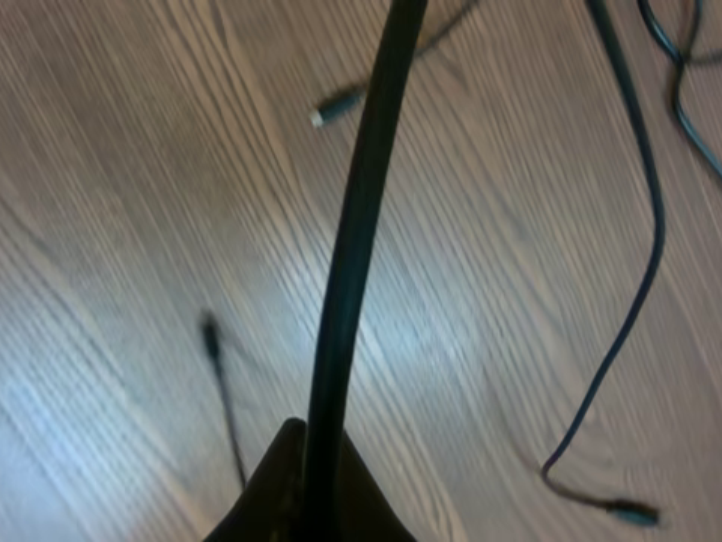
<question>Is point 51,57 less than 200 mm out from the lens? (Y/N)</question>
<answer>N</answer>
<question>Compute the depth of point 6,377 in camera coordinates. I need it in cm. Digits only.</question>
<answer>30.2</answer>
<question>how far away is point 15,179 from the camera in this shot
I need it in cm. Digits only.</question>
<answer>28.5</answer>
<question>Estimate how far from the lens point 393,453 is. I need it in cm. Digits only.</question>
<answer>35.3</answer>
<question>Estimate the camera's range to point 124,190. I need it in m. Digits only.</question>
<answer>0.297</answer>
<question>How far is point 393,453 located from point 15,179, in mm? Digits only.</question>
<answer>310</answer>
